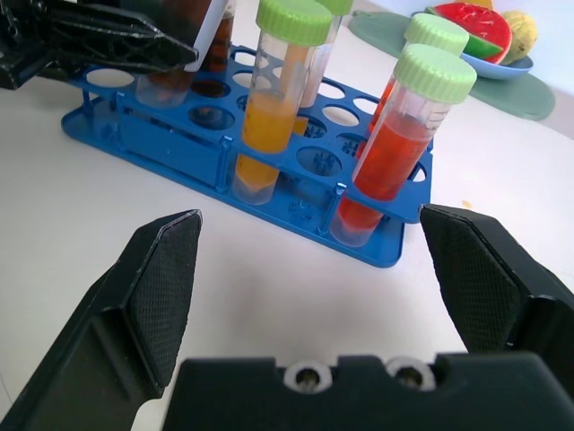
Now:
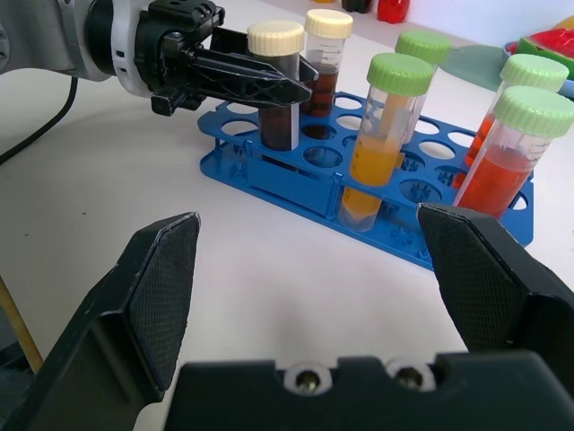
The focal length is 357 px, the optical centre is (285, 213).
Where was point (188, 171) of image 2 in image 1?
[49, 132]
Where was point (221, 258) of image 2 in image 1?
[83, 240]
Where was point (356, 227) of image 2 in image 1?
[251, 200]
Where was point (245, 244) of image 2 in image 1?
[117, 223]
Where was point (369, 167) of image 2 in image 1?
[262, 131]
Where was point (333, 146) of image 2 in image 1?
[223, 105]
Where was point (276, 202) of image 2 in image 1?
[160, 171]
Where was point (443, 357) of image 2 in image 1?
on the gripper
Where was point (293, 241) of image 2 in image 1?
hidden
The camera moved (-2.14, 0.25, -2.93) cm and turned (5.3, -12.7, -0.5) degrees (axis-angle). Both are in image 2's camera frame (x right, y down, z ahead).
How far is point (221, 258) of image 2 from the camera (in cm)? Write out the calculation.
In image 1: (83, 240)
Lens distortion: small
Corrected for the turn = (83, 240) rotated by (-5.3, 12.7, 0.5) degrees = (175, 268)
Disparity in x = 175 - 221 = -46 px
Pixels from centre = 175 - 285 = -110 px
Depth = (focal length × move right - pixels from centre × move ahead) / disparity = (357 × (-2.14) - (-110) × (-2.93)) / (-46) = (-763.98 - 322.3) / (-46) = -1086.28 / (-46) = 23.6 cm
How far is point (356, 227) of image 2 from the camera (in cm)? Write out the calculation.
In image 1: (251, 200)
Lens distortion: small
Corrected for the turn = (251, 200) rotated by (-5.3, 12.7, 0.5) degrees = (331, 233)
Disparity in x = 331 - 356 = -25 px
Pixels from centre = 331 - 285 = 46 px
Depth = (focal length × move right - pixels from centre × move ahead) / disparity = (357 × (-2.14) - 46 × (-2.93)) / (-25) = (-763.98 - (-134.78)) / (-25) = -629.2 / (-25) = 25.2 cm
